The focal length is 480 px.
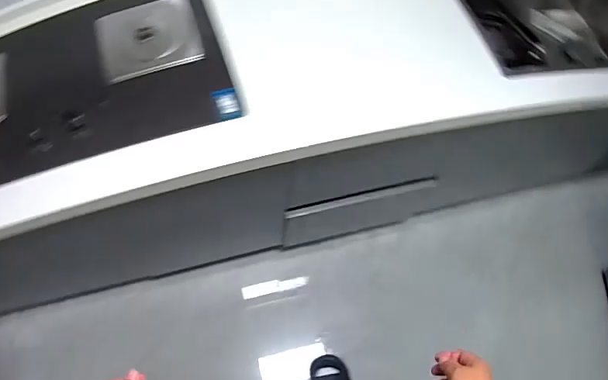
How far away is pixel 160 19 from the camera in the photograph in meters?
0.98

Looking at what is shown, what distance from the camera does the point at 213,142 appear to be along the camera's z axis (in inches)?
35.67

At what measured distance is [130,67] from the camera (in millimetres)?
924

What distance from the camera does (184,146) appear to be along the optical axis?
0.89 m

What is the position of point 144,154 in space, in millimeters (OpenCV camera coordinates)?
(-298, -72, 869)

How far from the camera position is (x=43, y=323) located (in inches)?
56.82

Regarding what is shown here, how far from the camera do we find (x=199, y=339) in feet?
4.70

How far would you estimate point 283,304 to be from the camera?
1.51 meters

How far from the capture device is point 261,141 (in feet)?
3.03

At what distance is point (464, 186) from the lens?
1.55 metres
